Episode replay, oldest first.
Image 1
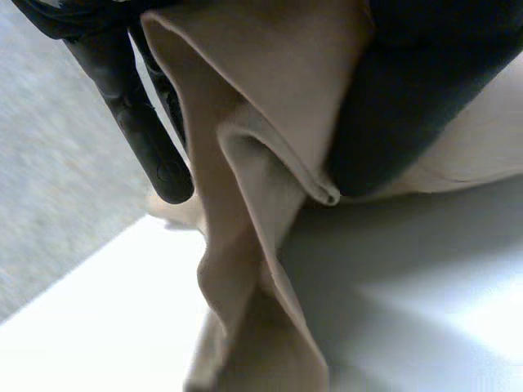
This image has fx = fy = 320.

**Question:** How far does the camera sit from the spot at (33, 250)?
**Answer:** 0.532 m

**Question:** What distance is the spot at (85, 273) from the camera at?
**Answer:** 0.531 m

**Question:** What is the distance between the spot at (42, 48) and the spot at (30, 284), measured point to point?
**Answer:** 0.395 m

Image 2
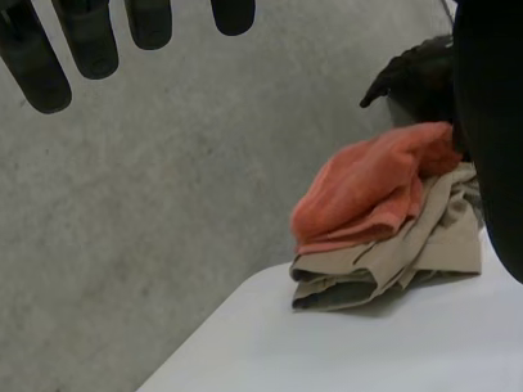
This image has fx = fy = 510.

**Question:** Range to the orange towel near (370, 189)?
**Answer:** 0.590 m

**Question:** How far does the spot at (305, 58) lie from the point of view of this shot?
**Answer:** 1.388 m

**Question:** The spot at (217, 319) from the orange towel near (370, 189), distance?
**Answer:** 0.386 m

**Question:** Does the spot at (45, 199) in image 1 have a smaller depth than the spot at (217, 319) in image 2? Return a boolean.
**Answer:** True

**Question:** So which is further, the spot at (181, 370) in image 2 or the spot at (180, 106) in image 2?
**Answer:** The spot at (180, 106) in image 2

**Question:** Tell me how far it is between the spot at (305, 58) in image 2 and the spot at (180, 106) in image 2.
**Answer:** 0.529 m

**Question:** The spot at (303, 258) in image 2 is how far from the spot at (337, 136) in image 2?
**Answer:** 0.799 m

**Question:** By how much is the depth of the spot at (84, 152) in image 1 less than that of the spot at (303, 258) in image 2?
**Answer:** 0.094 m

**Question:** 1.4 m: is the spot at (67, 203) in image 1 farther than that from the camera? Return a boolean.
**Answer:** False

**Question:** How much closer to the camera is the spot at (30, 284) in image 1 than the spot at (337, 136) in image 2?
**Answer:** 0.873 m

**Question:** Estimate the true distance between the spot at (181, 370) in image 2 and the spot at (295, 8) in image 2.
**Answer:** 1.066 m

